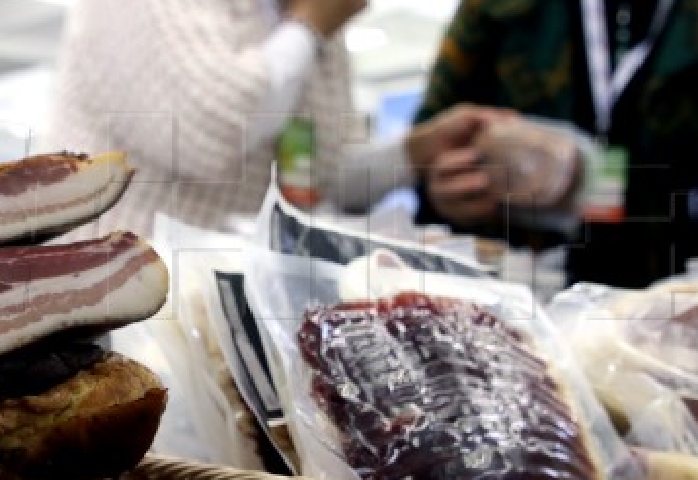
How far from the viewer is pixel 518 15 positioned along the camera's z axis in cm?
222

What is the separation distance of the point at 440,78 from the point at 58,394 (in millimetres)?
1727

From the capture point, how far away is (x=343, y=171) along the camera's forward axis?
1805 mm

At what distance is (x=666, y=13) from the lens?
2201 mm

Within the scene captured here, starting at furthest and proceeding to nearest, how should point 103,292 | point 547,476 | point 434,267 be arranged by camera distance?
point 434,267 → point 547,476 → point 103,292

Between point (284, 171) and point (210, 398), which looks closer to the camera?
point (210, 398)

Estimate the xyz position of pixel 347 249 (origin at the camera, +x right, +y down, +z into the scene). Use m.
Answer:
(0.00, 0.01, 0.99)

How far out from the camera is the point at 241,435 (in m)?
0.86

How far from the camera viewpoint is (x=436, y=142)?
1.78 meters

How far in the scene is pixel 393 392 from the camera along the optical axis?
2.65 feet

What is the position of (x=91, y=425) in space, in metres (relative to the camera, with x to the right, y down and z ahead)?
(-0.13, 0.09, 0.63)

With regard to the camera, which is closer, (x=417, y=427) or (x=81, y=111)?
(x=417, y=427)

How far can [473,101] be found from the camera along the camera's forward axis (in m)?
2.33

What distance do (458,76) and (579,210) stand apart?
2.05 feet

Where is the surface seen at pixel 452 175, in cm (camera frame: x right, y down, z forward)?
(14, -9, 177)

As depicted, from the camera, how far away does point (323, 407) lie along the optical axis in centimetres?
81

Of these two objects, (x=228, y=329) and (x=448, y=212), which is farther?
(x=448, y=212)

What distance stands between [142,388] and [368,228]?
52cm

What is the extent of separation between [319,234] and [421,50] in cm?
1075

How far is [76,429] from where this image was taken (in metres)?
0.63

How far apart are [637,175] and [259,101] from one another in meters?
0.77

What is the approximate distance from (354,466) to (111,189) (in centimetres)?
23

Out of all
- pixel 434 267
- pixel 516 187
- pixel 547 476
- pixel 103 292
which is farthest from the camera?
pixel 516 187
